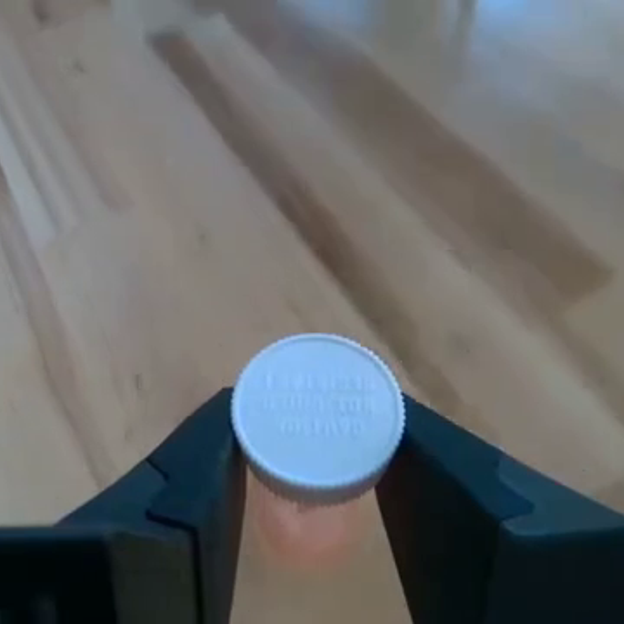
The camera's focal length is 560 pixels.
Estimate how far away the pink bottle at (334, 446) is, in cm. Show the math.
Real size ~ 2.2 cm
Endpoints: (249, 461), (401, 436)
Size in the image = sqrt((401 - 249)**2 + (461 - 436)**2) = 154 px
Depth = focal length * real size / size in the image = 560 * 2.2 / 154 = 8.0 cm
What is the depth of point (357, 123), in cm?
24.3
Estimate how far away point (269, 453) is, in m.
0.08
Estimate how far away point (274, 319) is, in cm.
18.6
